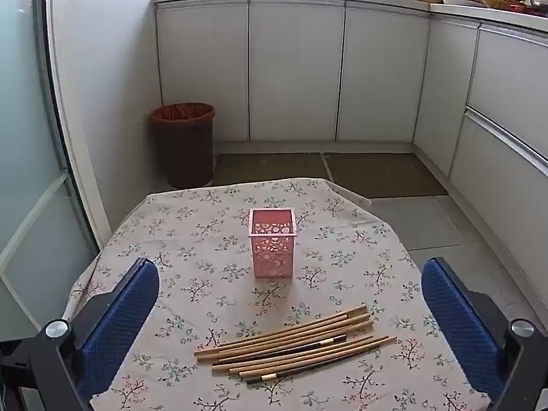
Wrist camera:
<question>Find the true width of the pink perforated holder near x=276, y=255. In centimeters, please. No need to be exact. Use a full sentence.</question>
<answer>For the pink perforated holder near x=276, y=255, the width is 7 cm.</answer>
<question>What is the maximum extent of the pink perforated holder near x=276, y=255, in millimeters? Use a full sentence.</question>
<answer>The physical length of the pink perforated holder near x=276, y=255 comes to roughly 122 mm.</answer>
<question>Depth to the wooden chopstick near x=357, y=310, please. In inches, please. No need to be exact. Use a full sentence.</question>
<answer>In this image, the depth of the wooden chopstick near x=357, y=310 is roughly 19 in.</answer>
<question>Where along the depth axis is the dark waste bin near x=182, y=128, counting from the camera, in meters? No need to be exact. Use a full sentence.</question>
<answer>The camera sees the dark waste bin near x=182, y=128 at a depth of 1.13 m.</answer>
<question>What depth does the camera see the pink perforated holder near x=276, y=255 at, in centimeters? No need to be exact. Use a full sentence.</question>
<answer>In camera coordinates, the pink perforated holder near x=276, y=255 has a depth of 52 cm.</answer>
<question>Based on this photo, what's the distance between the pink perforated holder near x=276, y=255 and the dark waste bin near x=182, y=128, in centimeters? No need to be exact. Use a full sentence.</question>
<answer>The distance separating the pink perforated holder near x=276, y=255 and the dark waste bin near x=182, y=128 is roughly 77 cm.</answer>
